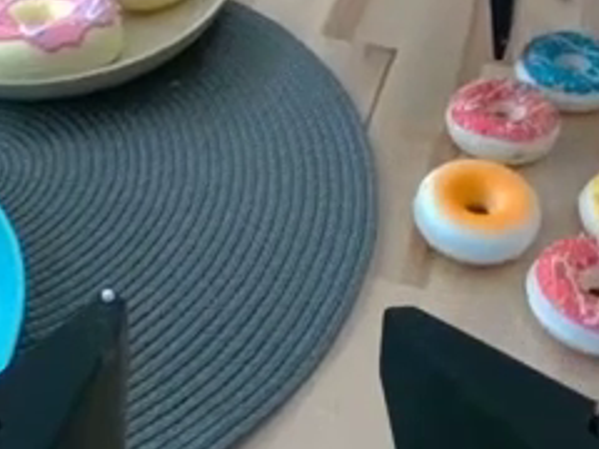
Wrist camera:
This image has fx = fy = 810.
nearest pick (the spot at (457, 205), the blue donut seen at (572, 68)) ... spot at (457, 205)
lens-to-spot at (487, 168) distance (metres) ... 0.34
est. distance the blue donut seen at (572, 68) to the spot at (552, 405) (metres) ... 0.34
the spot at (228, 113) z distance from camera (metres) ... 0.39
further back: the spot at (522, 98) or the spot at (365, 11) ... spot at (365, 11)
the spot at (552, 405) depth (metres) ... 0.08
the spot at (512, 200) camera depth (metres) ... 0.33
